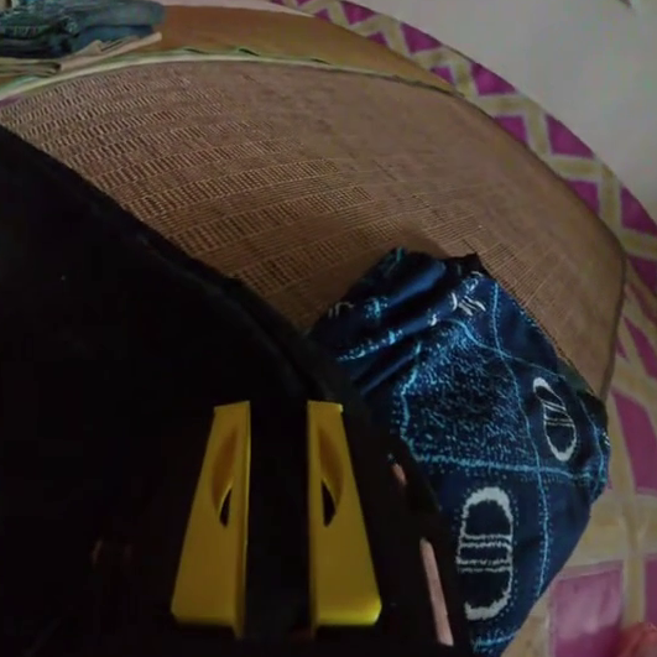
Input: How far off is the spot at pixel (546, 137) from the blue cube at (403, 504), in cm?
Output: No blue cube visible
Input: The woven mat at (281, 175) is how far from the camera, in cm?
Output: 41.0
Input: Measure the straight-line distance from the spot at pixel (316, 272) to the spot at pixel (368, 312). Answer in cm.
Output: 10.9
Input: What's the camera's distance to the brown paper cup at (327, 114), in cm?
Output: Not in this picture
